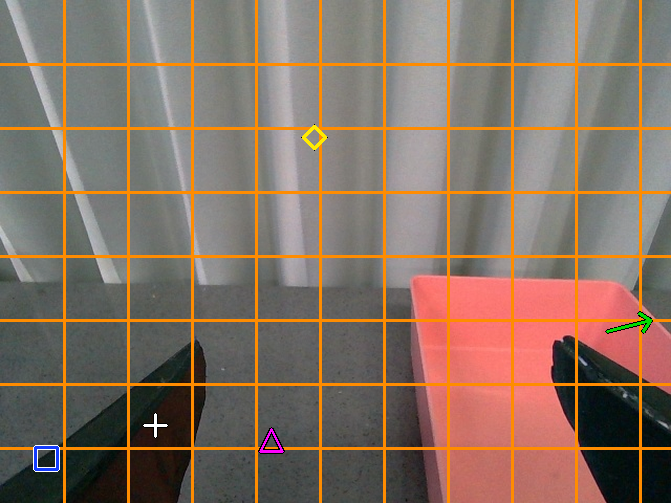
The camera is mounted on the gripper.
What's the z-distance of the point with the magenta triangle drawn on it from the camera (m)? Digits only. 0.426
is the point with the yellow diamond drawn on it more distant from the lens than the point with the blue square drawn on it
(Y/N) Y
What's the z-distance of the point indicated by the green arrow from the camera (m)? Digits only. 0.427
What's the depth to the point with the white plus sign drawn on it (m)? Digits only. 0.077
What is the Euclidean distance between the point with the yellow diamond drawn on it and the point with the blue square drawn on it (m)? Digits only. 0.533
